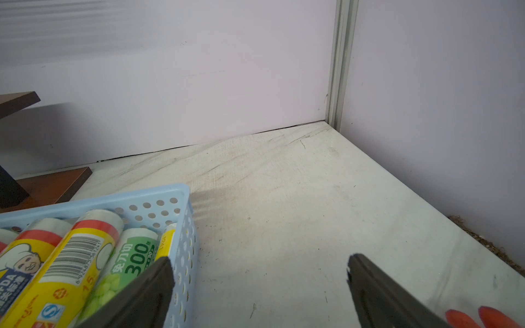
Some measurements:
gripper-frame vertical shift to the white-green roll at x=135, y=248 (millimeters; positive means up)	-76
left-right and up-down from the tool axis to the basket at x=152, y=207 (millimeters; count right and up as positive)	-126, -53
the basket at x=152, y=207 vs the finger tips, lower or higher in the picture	higher
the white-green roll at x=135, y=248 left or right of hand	left
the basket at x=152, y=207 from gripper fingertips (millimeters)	172
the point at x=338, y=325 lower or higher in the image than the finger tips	lower
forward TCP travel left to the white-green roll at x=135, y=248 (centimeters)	7.0
